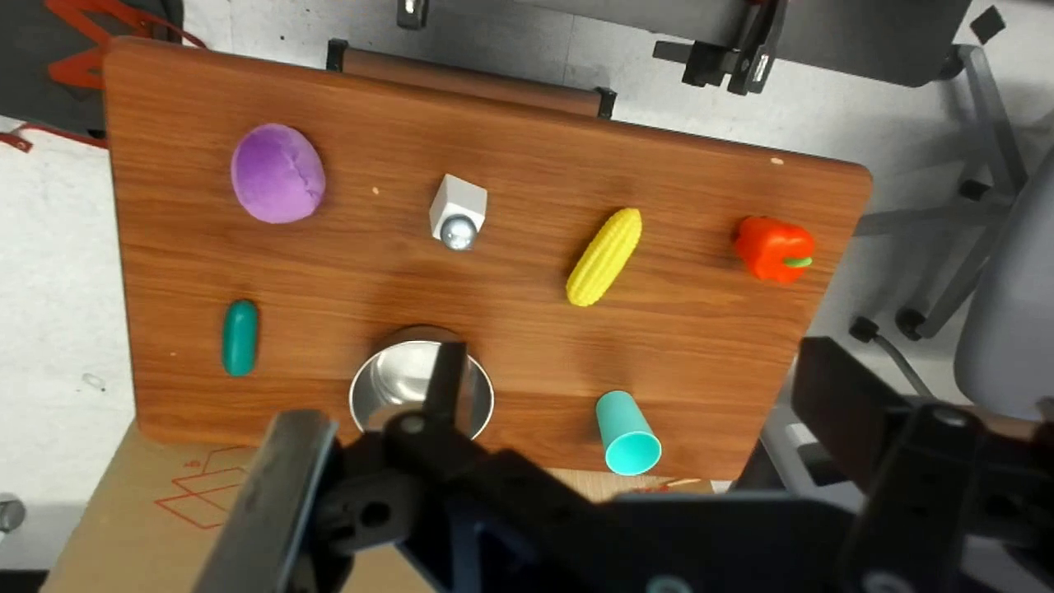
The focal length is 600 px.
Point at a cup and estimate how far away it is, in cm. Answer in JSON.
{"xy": [631, 443], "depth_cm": 55.5}
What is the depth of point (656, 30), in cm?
47.7
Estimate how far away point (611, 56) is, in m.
1.135
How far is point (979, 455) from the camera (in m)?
0.107
